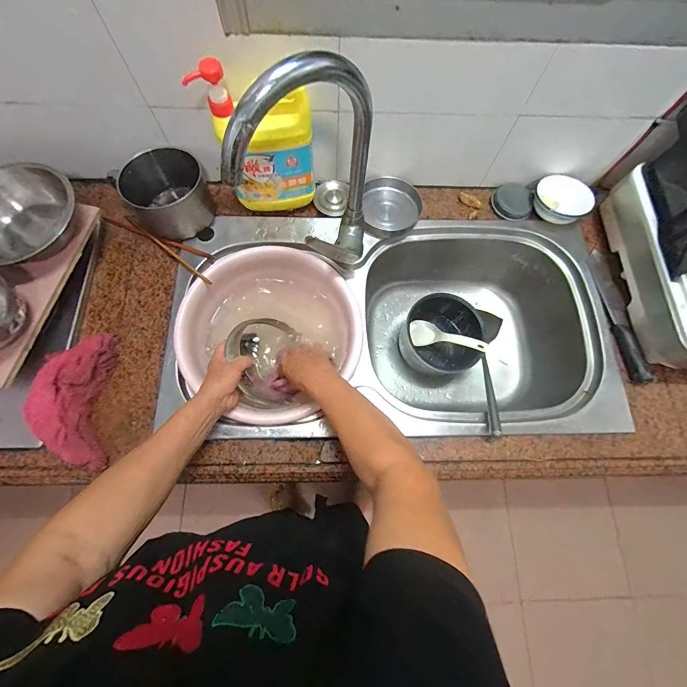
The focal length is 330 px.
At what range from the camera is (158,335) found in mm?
577

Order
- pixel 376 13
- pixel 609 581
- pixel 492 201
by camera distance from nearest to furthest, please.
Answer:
pixel 376 13
pixel 492 201
pixel 609 581

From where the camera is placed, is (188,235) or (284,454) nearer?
(284,454)

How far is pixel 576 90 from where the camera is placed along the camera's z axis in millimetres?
635

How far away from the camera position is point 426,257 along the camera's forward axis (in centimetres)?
74.0

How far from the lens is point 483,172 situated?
0.679 m

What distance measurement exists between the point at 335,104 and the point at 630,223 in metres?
0.584

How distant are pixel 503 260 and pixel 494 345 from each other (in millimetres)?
206

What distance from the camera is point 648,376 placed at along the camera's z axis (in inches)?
22.37

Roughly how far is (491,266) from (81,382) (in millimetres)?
828

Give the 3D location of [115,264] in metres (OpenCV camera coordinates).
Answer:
(-0.424, -0.147, 0.616)

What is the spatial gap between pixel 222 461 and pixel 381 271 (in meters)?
0.492

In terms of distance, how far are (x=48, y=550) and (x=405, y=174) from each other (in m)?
0.753

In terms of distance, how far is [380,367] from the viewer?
0.779m

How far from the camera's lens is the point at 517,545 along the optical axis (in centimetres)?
126.3

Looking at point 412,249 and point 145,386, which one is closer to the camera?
point 145,386

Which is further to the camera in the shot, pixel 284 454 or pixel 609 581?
pixel 609 581

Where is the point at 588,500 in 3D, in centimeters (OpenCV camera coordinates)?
(95.5, 61.1, 128.5)

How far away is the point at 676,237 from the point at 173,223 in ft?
2.790

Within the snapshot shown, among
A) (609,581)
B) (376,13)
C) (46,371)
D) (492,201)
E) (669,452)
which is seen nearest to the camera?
(376,13)

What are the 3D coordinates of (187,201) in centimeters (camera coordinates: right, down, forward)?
(-26.7, -24.2, 56.5)

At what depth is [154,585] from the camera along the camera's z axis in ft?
0.869

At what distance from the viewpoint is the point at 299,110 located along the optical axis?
495mm
